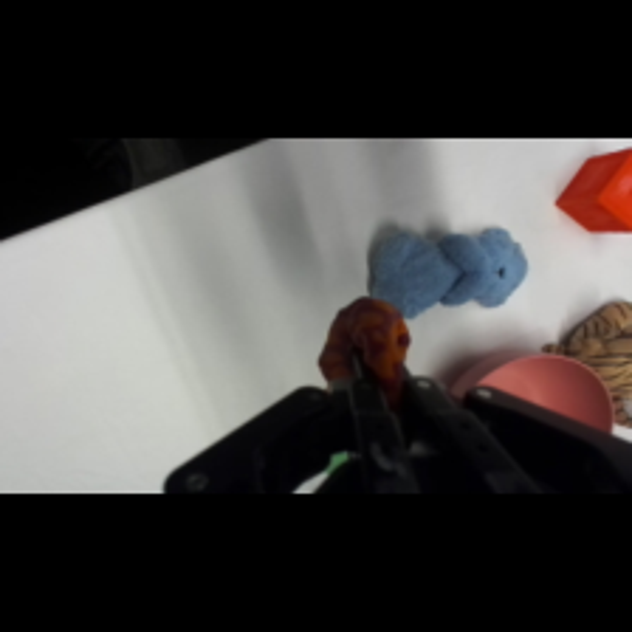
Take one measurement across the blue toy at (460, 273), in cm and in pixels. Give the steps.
Actual size ≈ 14.5 cm
Edges: (373, 276), (525, 271)
Apparent size = √((525 − 373)² + (276 − 271)²) = 152 px
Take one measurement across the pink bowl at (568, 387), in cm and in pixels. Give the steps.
Actual size ≈ 13.9 cm
Edges: (475, 368), (610, 400)
Apparent size = √((610 − 475)² + (400 − 368)²) = 139 px
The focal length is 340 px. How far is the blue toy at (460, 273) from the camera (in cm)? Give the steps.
Distance from the camera = focal length × actual size / apparent size = 340 × 14.5 / 152 = 32.4 cm
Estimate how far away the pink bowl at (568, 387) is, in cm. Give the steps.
Distance from the camera = focal length × actual size / apparent size = 340 × 13.9 / 139 = 34.0 cm
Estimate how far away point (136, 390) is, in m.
0.38
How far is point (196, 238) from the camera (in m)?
0.35
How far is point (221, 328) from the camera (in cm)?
36.8
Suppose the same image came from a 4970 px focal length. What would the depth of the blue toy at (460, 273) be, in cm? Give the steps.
Distance from the camera = focal length × actual size / apparent size = 4970 × 14.5 / 152 = 474.1 cm
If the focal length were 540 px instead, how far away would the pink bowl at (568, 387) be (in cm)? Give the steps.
Distance from the camera = focal length × actual size / apparent size = 540 × 13.9 / 139 = 54.0 cm
